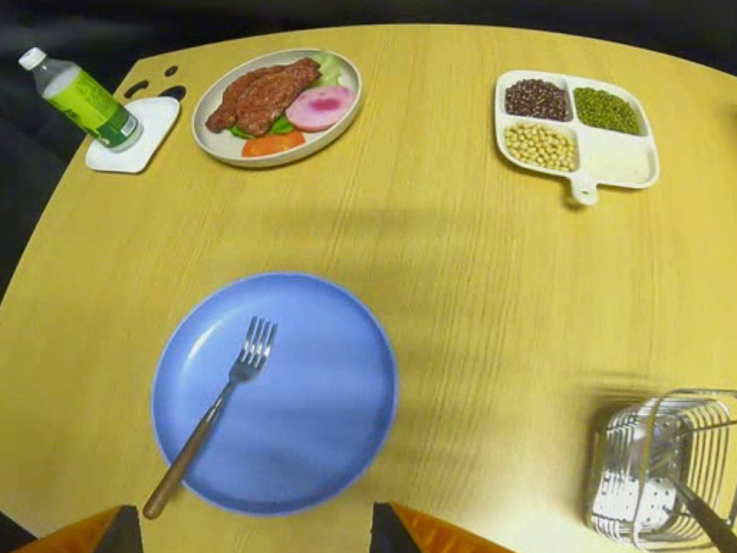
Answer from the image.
the depth at the wooden table @ x=477, y=273?
Answer:
371 mm.
Depth of the blue plate @ x=319, y=402 from the viewer?
Answer:
336 mm.
In three-dimensional space, how far apart are the blue plate @ x=319, y=402 and the wooden table @ x=477, y=273?
Answer:
169 mm.
Along the viewing direction, how far away is the spot at x=411, y=300?
Answer:
371 mm.
Measure the straight-line distance from the spot at x=411, y=300 to the spot at x=341, y=433.
Answer:
128 mm.
